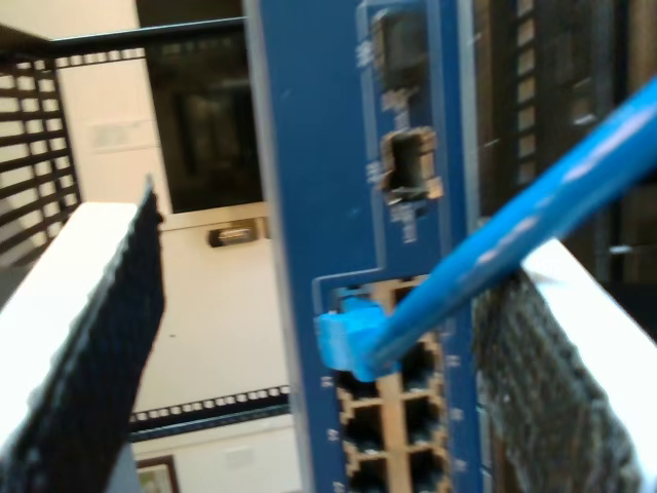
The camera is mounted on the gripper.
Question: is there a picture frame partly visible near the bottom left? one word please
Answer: yes

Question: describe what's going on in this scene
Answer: a bright blue cable is plugged into one of the ports on a dark blue panel that looks like a network switch, seen turned on its side. two gripper fingers with dark, rough pads and white outer parts reach in from the left and right edges. behind it there's a pale wall or cabinet with dark panels and some black slotted or grid-like pieces.

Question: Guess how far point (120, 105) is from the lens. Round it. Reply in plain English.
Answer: Roughly 2.9 m.

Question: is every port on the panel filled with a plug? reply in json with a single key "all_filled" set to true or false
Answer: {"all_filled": false}

